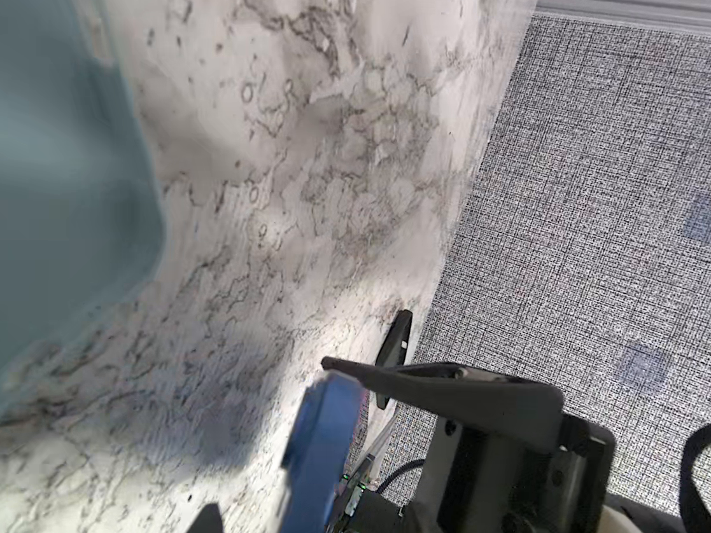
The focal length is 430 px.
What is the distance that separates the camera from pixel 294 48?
0.454ft

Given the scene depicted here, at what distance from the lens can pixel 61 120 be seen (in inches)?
2.93

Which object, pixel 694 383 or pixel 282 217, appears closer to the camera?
pixel 282 217

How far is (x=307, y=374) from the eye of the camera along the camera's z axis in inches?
9.96

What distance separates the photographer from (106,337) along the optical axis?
9.9 cm

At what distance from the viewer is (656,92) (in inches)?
29.46

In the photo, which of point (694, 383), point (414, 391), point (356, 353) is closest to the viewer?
point (414, 391)

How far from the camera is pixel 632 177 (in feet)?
2.46

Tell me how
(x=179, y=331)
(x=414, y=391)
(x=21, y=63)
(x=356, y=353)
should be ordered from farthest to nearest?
(x=356, y=353) > (x=414, y=391) > (x=179, y=331) > (x=21, y=63)

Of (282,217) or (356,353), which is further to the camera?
(356,353)

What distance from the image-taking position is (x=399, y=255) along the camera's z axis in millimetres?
385

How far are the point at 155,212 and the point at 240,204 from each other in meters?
0.04

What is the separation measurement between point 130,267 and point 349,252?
0.16 m

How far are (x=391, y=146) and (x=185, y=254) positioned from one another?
174 mm

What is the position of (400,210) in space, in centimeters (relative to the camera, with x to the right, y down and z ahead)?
(3.3, -3.9, 33.4)

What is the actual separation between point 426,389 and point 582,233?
71.6 centimetres

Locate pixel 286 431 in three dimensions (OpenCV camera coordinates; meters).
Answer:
(-0.042, 0.093, 0.249)

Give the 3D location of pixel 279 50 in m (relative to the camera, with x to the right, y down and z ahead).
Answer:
(-0.024, -0.061, 0.131)

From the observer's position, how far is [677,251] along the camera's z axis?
728 mm

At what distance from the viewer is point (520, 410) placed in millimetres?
148

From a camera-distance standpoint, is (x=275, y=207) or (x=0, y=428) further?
(x=275, y=207)

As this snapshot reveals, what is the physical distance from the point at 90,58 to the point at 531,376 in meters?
0.81

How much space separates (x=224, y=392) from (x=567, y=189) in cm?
75.2
